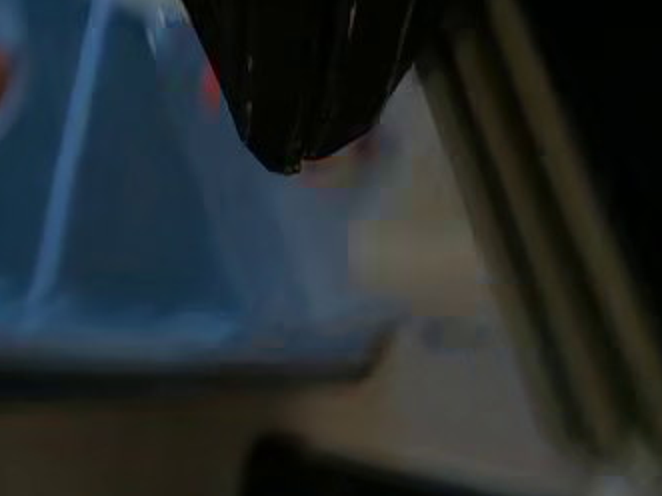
Judging by depth only, is the point at (347, 127) nearer to the viewer than the point at (345, 473)? Answer yes or no.
yes
whether the point at (337, 417) is farther from the viewer than the point at (335, 19)
Answer yes or no.
yes
The point at (227, 25) is how far from the camera? In inches, please. Just the number.
3.1
What is the true 3D distance from the point at (335, 19) to the point at (441, 471)? In inches, please. Just the number.
34.5
How far is the point at (441, 471) from where the picture was taken? In inches, please. Just the number.
35.5
distance camera the point at (303, 103)
In inches, please. Just the number.
3.6
